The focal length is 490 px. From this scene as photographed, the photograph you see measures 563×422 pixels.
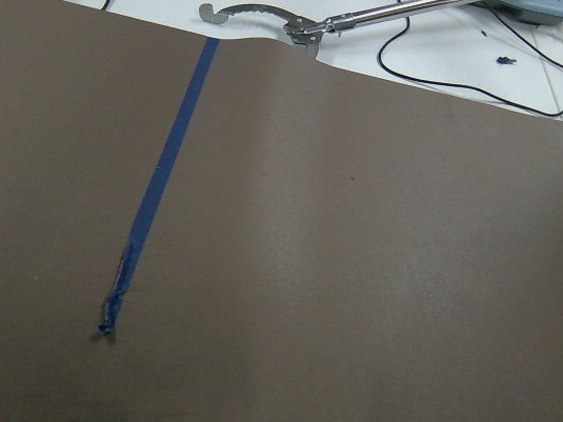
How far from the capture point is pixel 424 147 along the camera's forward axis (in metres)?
0.364

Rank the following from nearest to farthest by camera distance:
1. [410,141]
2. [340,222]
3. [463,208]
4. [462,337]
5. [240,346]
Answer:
[240,346] → [462,337] → [340,222] → [463,208] → [410,141]

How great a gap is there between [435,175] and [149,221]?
200mm

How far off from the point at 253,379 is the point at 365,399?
0.057 meters

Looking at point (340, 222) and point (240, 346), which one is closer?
point (240, 346)

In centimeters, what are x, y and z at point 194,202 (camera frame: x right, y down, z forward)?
(-5.3, -0.5, 29.6)

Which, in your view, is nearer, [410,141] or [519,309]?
[519,309]

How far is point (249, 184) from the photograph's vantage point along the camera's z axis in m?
0.312

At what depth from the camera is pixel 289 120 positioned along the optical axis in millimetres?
354

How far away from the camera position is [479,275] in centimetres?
30.3

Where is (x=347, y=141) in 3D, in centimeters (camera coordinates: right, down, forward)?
(4.8, -5.0, 35.3)

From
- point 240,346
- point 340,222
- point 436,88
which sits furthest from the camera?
point 436,88

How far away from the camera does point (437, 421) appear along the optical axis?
0.242 m

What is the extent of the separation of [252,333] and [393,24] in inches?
21.18

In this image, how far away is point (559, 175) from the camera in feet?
1.225

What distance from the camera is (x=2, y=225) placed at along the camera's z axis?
265 millimetres

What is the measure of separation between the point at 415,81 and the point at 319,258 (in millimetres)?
383

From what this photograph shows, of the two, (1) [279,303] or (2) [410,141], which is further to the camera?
(2) [410,141]

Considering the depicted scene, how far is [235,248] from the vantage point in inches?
11.15

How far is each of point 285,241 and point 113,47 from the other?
0.204 metres

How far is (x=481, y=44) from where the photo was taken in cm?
66.8

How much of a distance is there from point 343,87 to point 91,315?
0.825ft

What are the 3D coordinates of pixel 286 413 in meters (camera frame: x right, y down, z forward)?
(0.003, 0.096, 0.235)
